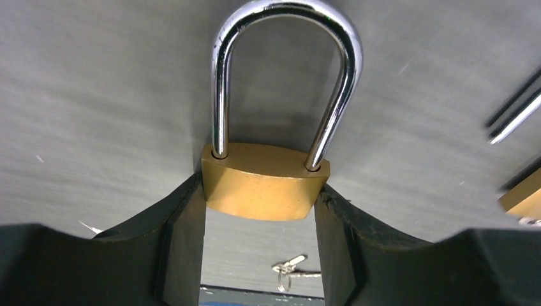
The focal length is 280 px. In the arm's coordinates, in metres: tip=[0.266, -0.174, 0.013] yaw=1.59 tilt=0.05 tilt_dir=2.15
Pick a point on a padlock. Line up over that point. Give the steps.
Padlock: pixel (263, 180)
Where the gripper would land: (264, 187)
Offset right in the image ≈ 0.000 m
Offset up in the image ≈ 0.028 m
Image right, in the arm's axes = (cos(yaw), sin(yaw)) = (cos(1.59), sin(1.59)) = (-0.019, 1.000)
Image up, in the arm's axes = (-sin(yaw), cos(yaw)) = (-1.000, -0.019)
Move = offset right × image right + offset up × image up = 0.000 × (-0.019, 1.000) + 0.028 × (-1.000, -0.019) = (-0.028, -0.001) m
New position = tip + move = (0.266, -0.174) + (-0.028, -0.001) = (0.238, -0.175) m
Distance to move = √((-0.028)² + (-0.001)²) = 0.028 m
Lined up before moving (within 0.02 m)? 0.028 ≥ 0.02, so no
